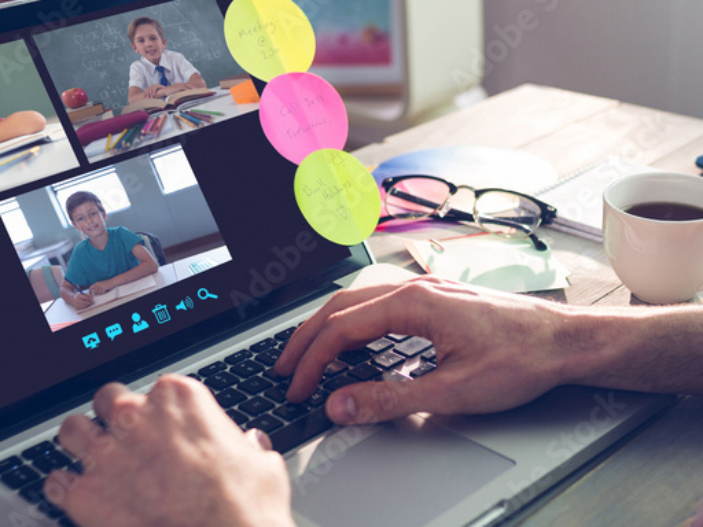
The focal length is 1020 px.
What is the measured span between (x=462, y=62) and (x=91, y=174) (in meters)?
1.79

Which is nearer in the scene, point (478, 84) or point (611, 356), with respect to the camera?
point (611, 356)

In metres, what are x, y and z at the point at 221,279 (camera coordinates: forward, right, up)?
(0.80, -0.10, -0.01)

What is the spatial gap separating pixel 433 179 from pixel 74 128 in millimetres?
440

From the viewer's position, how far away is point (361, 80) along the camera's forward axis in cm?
244

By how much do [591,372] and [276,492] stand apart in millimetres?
258

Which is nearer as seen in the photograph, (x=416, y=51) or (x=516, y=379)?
(x=516, y=379)

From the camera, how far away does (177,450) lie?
1.92ft

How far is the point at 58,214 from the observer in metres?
0.74

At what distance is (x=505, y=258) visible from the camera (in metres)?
0.96

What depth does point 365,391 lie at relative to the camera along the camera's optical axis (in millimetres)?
693

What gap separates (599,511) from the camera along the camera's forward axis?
0.63m

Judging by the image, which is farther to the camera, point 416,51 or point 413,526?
point 416,51

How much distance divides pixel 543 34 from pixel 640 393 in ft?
7.23

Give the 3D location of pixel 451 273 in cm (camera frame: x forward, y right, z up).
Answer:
(93, 9, -1)

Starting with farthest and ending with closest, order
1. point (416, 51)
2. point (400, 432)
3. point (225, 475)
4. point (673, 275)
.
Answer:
point (416, 51)
point (673, 275)
point (400, 432)
point (225, 475)

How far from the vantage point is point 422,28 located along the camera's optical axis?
7.51 ft

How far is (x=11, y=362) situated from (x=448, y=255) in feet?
1.38

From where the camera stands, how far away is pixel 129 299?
2.50 ft

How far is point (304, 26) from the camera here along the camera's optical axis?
0.83 metres

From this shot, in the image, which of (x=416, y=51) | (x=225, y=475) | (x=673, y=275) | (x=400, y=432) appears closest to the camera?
(x=225, y=475)

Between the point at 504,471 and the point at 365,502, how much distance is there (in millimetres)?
93

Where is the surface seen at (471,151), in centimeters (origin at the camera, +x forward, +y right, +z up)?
(122, 15, 14)
